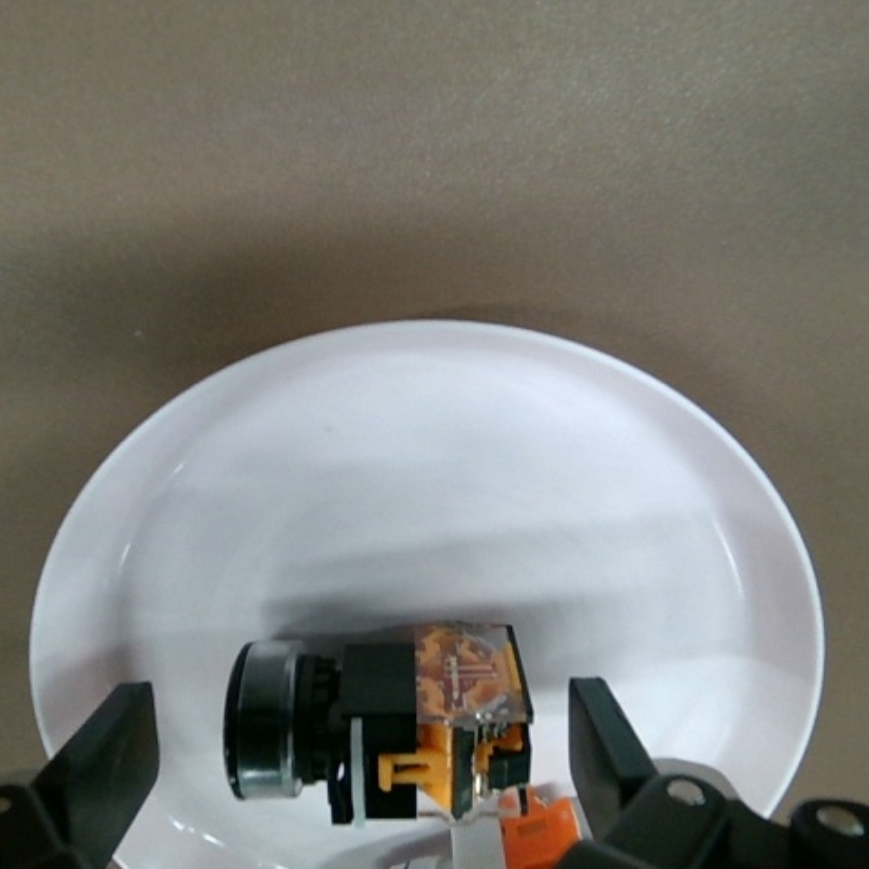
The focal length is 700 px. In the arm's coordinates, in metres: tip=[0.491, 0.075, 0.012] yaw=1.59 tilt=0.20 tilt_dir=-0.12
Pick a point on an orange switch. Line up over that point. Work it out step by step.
Orange switch: pixel (399, 730)
Spot straight below the gripper: (361, 692)
Error right in the image ~ 0.009 m
Error up in the image ~ 0.004 m
Image right, in the arm's axes = (cos(yaw), sin(yaw)) = (cos(1.59), sin(1.59)) = (-0.019, 1.000)
Image up, in the arm's axes = (-sin(yaw), cos(yaw)) = (-1.000, -0.019)
Move = error right * image right + error up * image up = 0.009 * (-0.019, 1.000) + 0.004 * (-1.000, -0.019) = (-0.004, 0.009) m
Goal = tip + move = (0.491, 0.075) + (-0.004, 0.009) = (0.487, 0.084) m
Distance to move = sqrt((-0.004)**2 + 0.009**2) = 0.010 m
Lined up already (within 0.02 m)? 0.010 < 0.02, so yes
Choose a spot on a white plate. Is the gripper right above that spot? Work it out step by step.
White plate: pixel (440, 453)
Spot straight below the gripper: (361, 692)
Error right in the image ~ 0.019 m
Error up in the image ~ 0.055 m
Image right, in the arm's axes = (cos(yaw), sin(yaw)) = (cos(1.59), sin(1.59)) = (-0.019, 1.000)
Image up, in the arm's axes = (-sin(yaw), cos(yaw)) = (-1.000, -0.019)
Move = error right * image right + error up * image up = 0.019 * (-0.019, 1.000) + 0.055 * (-1.000, -0.019) = (-0.055, 0.018) m
Goal = tip + move = (0.491, 0.075) + (-0.055, 0.018) = (0.436, 0.093) m
Distance to move = sqrt((-0.055)**2 + 0.018**2) = 0.058 m
Lined up (within 0.02 m)? 0.058 >= 0.02, so no
